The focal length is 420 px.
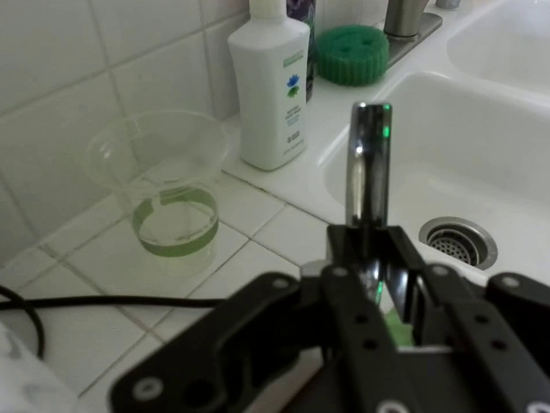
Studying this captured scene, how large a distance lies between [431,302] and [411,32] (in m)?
0.649

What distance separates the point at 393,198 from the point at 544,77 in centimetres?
51.0

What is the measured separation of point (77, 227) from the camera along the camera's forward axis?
1.265 feet

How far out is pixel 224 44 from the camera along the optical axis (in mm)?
449

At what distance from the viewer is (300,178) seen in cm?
43.0

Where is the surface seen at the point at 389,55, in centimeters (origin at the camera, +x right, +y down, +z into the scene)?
(15.8, -20.8, 57.3)

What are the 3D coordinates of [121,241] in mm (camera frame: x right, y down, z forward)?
(-134, 31, 372)

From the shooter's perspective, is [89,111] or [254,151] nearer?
[89,111]

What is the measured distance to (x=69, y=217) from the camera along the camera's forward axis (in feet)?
1.265

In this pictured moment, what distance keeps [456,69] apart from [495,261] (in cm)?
30.1

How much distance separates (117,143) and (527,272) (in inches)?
22.23

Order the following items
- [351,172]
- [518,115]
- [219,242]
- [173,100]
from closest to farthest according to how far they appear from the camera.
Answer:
[351,172], [219,242], [173,100], [518,115]

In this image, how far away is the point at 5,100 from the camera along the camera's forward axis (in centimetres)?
30.2

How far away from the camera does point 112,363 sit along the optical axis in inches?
11.48

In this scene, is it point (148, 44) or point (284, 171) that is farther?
point (284, 171)

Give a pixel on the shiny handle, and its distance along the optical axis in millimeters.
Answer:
(369,167), 161 millimeters

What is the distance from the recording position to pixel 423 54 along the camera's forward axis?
0.654 meters

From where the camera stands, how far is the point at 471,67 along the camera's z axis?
0.832 m
